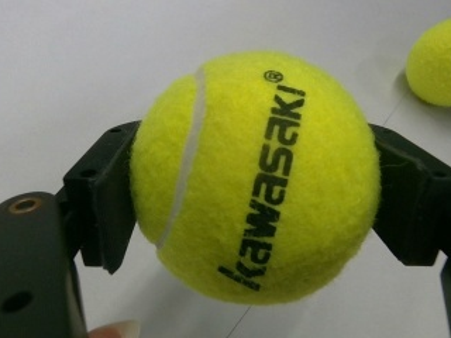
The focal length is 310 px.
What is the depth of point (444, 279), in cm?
7.6
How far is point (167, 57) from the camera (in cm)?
22.1
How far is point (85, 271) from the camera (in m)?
0.140
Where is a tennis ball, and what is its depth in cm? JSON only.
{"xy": [254, 159], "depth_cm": 6.8}
